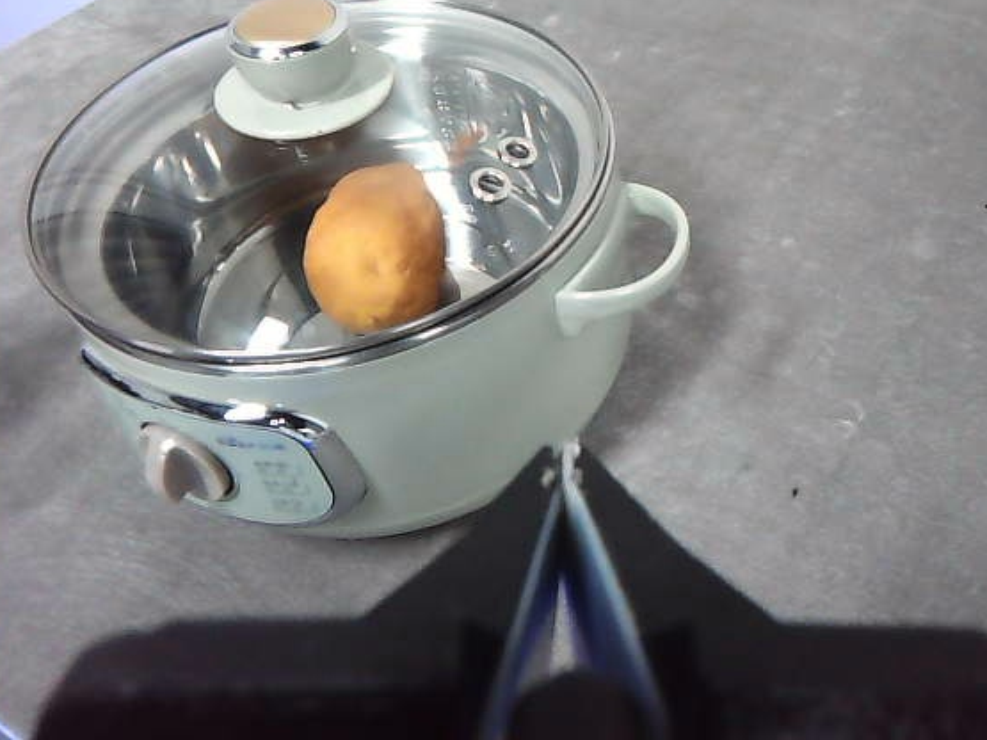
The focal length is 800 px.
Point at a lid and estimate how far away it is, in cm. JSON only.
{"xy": [168, 216], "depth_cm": 38.5}
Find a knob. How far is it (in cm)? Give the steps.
Position in the image: (180, 465)
Endpoints: (142, 449), (227, 492)
Span in the image = √((227 - 142)² + (492 - 449)²) = 95 px
Physical span ≈ 3.4 cm
Depth = focal length · physical span / span in the image = 800 · 3.4 / 95 = 28.6 cm
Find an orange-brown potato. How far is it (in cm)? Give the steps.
Position in the image: (374, 242)
Endpoints: (304, 260), (443, 236)
Span in the image = √((443 - 304)² + (260 - 236)²) = 141 px
Physical span ≈ 6.4 cm
Depth = focal length · physical span / span in the image = 800 · 6.4 / 141 = 36.3 cm
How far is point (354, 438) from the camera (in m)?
0.286
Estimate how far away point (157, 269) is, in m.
0.373
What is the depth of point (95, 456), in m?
0.414
